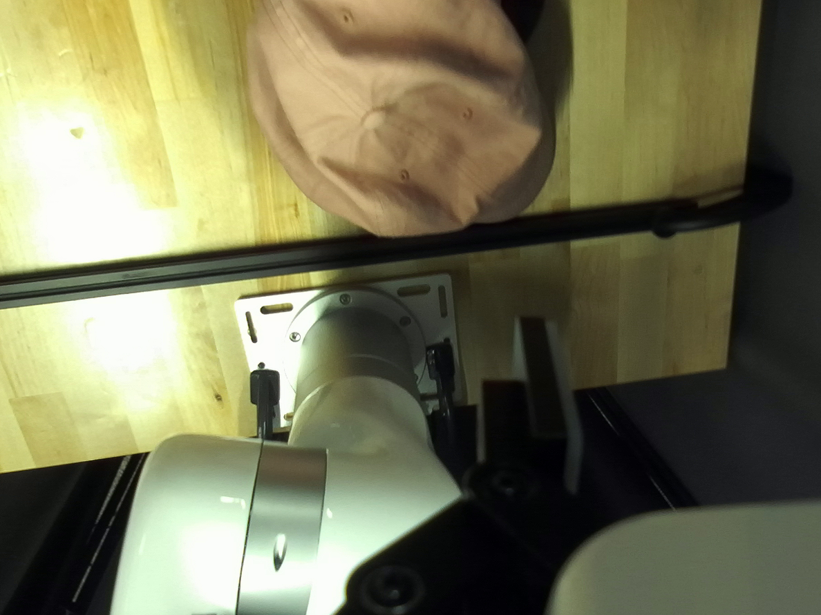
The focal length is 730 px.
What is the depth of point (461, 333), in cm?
67.0
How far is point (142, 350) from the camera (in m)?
0.642
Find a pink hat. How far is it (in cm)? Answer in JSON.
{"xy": [397, 104], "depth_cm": 43.5}
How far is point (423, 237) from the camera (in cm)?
61.3
